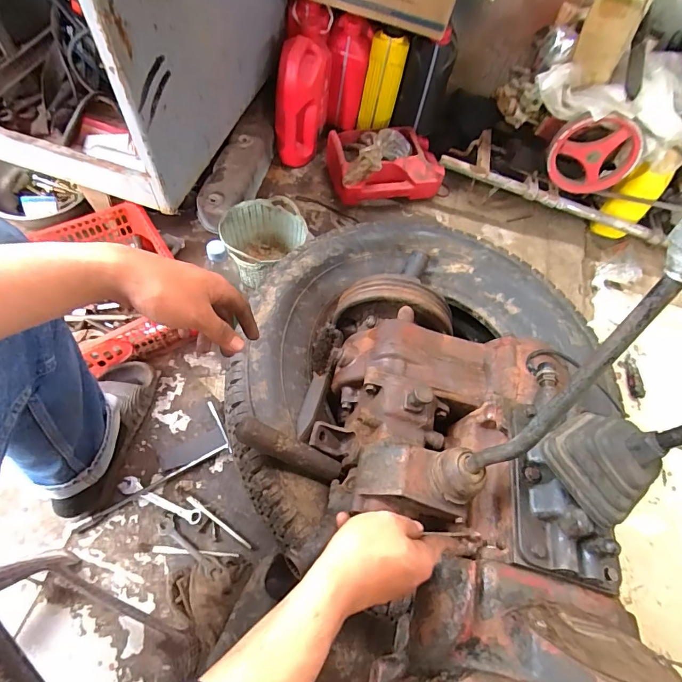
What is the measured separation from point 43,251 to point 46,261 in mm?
20

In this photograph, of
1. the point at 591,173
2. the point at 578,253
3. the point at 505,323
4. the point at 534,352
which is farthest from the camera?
the point at 578,253

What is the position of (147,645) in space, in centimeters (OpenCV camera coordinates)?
(-29.6, 46.7, 63.6)

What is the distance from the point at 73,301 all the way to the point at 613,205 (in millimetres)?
1116

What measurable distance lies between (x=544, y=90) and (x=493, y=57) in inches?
12.24

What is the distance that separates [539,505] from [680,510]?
1.876ft

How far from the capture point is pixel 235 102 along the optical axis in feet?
2.775

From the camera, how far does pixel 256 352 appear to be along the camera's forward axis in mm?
685

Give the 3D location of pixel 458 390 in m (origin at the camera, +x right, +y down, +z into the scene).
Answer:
(0.173, 0.072, 0.609)

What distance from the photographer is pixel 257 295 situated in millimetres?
740

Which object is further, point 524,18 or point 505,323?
point 524,18

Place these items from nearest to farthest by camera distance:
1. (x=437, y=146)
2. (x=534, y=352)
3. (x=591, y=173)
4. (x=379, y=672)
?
(x=379, y=672)
(x=534, y=352)
(x=591, y=173)
(x=437, y=146)

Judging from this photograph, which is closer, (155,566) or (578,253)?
(155,566)

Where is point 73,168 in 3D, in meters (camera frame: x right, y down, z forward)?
(-0.475, -0.308, 0.738)

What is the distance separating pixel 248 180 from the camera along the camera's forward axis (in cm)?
98.8

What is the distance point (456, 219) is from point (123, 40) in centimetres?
80.3

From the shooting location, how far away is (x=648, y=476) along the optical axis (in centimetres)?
41.6

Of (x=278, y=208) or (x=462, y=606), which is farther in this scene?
(x=278, y=208)

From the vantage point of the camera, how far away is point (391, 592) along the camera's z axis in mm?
355

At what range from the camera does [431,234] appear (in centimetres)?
84.1

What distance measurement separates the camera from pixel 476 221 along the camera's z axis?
42.25 inches

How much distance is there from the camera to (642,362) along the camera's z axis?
0.946 meters

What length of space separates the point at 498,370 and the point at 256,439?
14.39 inches
